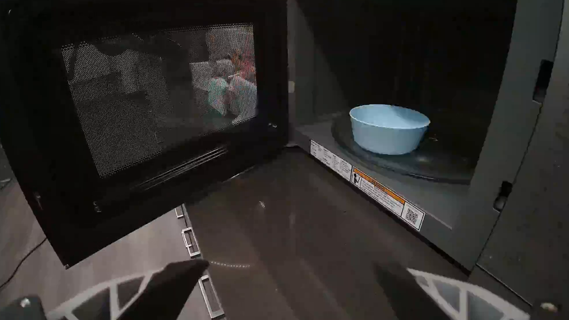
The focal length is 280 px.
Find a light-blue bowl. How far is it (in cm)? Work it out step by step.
Position in the image: (386, 129)
Edge pixels: (351, 125), (423, 134)
Size in the image = sqrt((423 - 351)^2 + (134 - 125)^2) = 73 px
True size: about 10.2 cm
Distance from the camera = focal length * true size / size in the image = 280 * 10.2 / 73 = 39.1 cm
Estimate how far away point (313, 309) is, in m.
0.262
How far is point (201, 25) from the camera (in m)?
0.393
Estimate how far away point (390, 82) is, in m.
0.615
